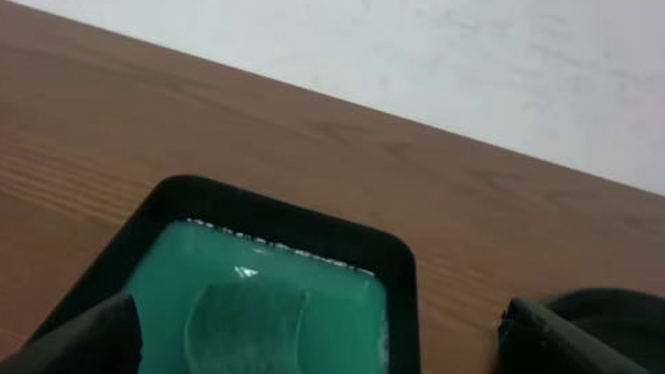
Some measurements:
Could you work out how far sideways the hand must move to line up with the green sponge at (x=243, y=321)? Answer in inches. 1.7 to the left
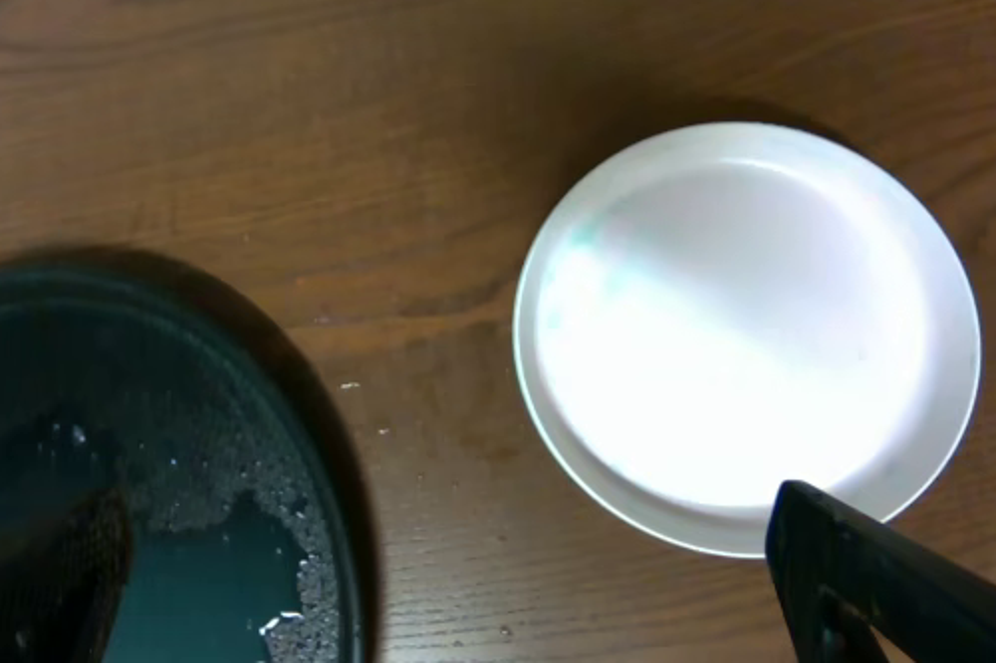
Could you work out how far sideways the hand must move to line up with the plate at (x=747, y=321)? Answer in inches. 5.6 to the right
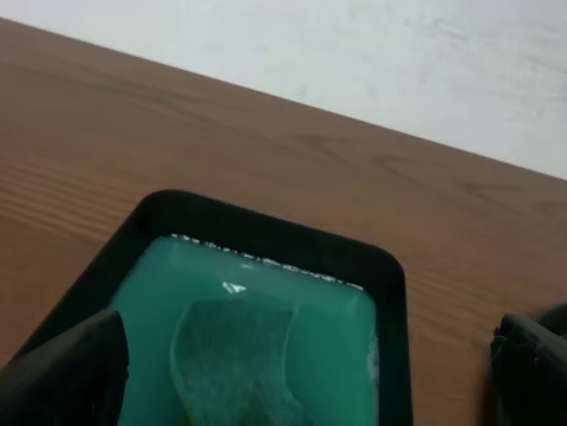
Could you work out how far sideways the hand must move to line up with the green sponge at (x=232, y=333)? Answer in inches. 1.8 to the left
